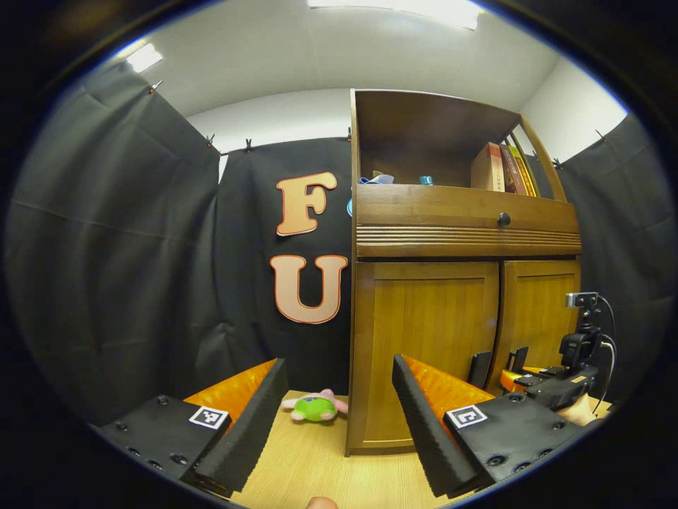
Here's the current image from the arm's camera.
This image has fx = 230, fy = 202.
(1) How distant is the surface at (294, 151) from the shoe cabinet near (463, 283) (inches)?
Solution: 43.3 inches.
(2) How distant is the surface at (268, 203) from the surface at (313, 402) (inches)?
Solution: 37.6 inches.
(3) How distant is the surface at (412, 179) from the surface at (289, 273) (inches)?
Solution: 26.3 inches.
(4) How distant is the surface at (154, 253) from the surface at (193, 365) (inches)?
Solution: 19.6 inches.
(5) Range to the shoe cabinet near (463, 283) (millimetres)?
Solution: 368 millimetres.
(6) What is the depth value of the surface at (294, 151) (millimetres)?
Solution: 1089 millimetres.
